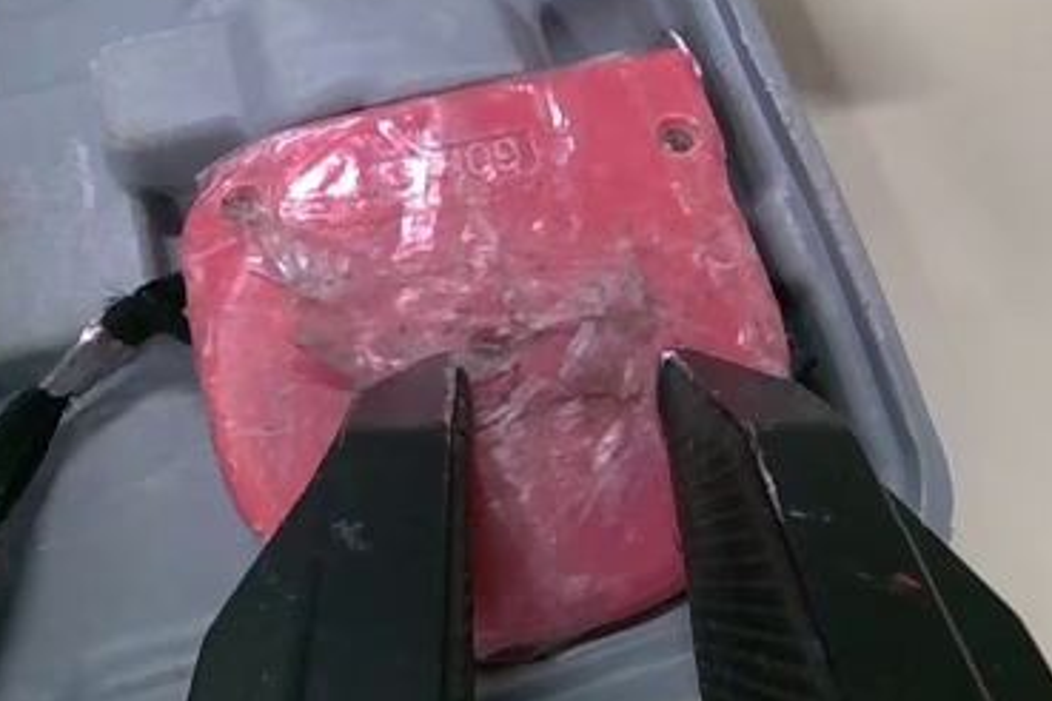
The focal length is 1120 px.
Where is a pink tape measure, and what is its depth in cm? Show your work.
Pixel: (466, 260)
Endpoints: (422, 94), (568, 642)
Size in pixels = sqrt((568 - 422)^2 + (642 - 94)^2) = 567 px
Physical size ≈ 5.3 cm
Depth = focal length * physical size / size in pixels = 1120 * 5.3 / 567 = 10.5 cm
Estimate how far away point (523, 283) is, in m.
0.10
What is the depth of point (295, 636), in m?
0.06
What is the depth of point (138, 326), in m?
0.12
